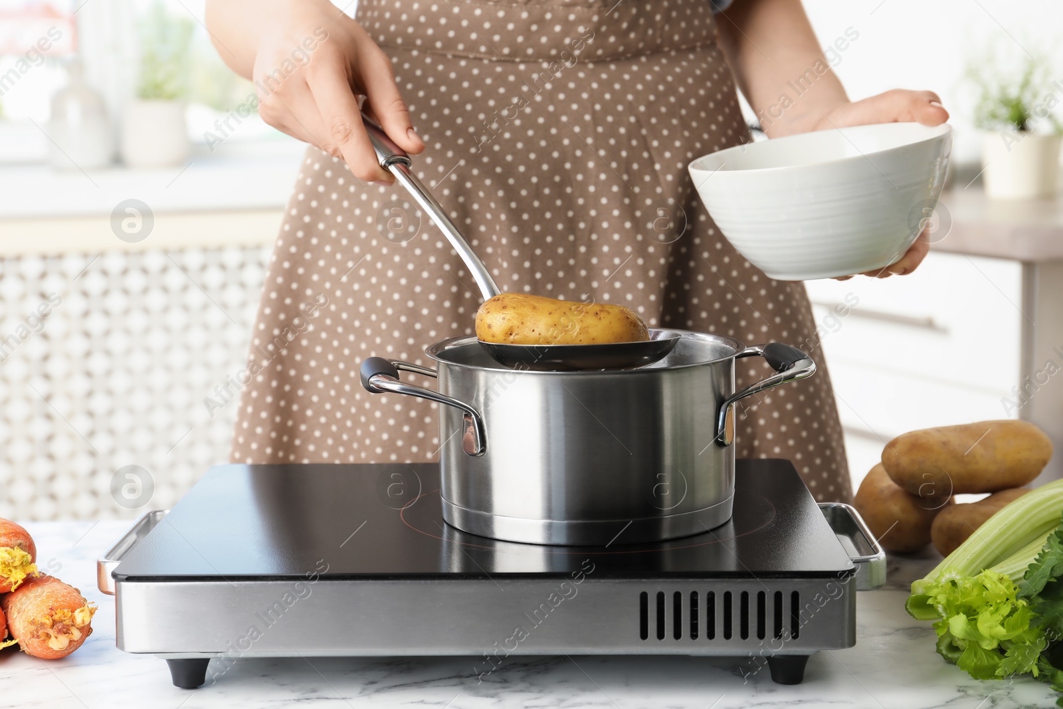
how far away is the stainless steel saucepan at [590, 441] from the camera in this shot
I need it in centimetres. Roughly is fine. Format: JSON
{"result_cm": 97}

the depth at the induction hotplate at [467, 581]? I need it in centimetres. Roughly is fine. Format: JSON
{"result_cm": 94}

From the camera, how far is the white ceramic bowl at [826, 196]? I need it in centimetres. Roughly is fine. Format: JSON
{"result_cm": 105}

If I'm looking through this camera, how far away is the black glass cooktop at [423, 544]? I need it in centimetres. Roughly is fine. Format: JSON
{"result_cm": 100}

is the raw potato at [555, 321] closer than 50 cm to the camera
Format: JSON
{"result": false}

How far apart, point to point, are the raw potato at [555, 321] and the white ceramic bowl at [826, 196]? I need it in centimetres. Roughly is fine. Format: JSON
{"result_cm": 20}

how far is the black glass cooktop at [423, 544] from the induction hotplate at [467, 581] in real life
I need it in centimetres. Roughly is fine. Format: JSON
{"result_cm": 6}

